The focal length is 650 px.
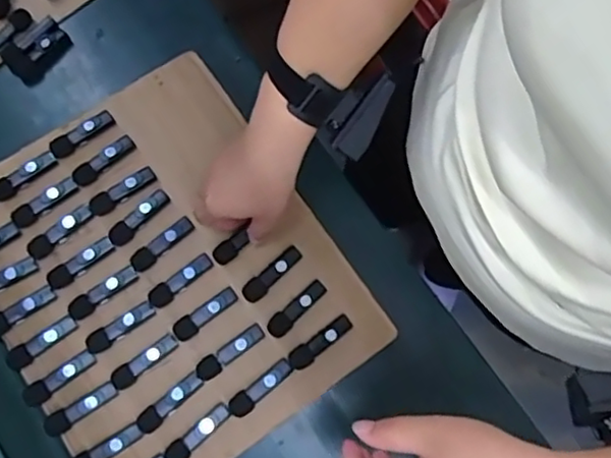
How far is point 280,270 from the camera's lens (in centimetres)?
59.8

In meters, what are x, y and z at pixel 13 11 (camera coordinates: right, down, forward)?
(-0.298, -0.222, 0.658)

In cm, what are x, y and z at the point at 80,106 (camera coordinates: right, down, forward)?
(-23.0, -12.6, 66.2)

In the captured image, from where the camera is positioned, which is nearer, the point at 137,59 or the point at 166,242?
the point at 166,242

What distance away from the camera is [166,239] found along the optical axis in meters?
0.60

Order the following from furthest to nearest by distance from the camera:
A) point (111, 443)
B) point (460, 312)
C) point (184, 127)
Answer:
point (460, 312), point (184, 127), point (111, 443)

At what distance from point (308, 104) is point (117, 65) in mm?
298

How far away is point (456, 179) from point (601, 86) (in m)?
0.20

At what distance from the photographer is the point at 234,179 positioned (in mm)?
524

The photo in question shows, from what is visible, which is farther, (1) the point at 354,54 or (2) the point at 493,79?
(1) the point at 354,54

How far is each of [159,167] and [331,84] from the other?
230 millimetres

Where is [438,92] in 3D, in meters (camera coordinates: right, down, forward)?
(0.096, -0.099, 0.465)

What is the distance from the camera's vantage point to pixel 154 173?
0.62 m

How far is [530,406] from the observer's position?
1214 millimetres

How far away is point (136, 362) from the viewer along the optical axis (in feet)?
1.89

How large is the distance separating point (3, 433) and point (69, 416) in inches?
3.00

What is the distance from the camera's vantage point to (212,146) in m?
0.63

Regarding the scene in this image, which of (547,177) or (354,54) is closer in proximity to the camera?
(547,177)

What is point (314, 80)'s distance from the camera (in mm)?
459

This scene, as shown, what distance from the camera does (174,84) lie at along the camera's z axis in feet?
2.09

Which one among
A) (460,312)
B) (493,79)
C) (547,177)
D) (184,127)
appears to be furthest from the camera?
(460,312)

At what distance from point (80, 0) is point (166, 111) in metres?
0.17

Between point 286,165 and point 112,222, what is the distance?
0.648 feet
